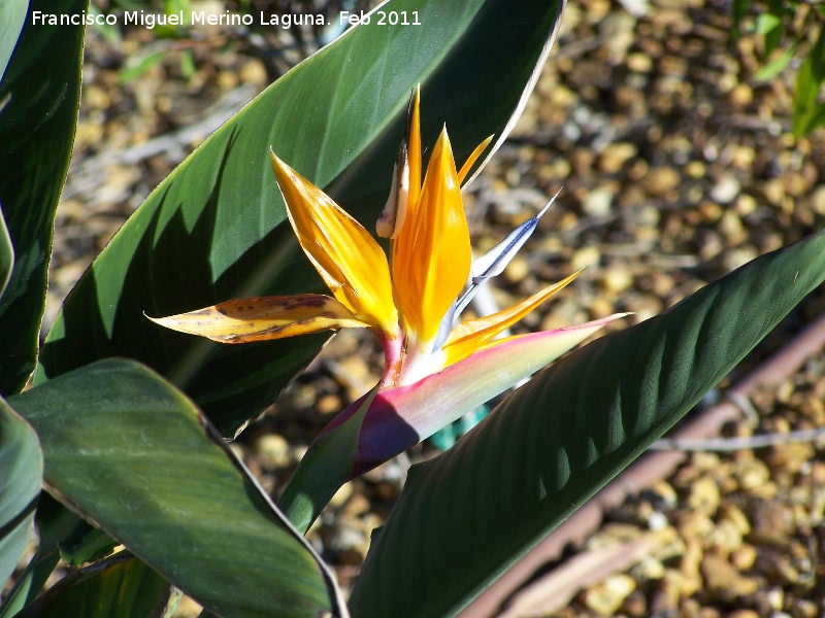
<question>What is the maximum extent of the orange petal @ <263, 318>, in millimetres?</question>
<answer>86 mm</answer>
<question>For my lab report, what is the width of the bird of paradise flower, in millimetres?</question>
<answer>146 mm</answer>
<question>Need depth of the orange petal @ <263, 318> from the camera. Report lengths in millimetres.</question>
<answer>538 mm</answer>
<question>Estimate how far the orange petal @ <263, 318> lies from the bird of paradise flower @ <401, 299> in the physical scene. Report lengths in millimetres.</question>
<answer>56 mm</answer>
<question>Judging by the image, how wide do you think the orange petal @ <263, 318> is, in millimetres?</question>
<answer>16 mm</answer>
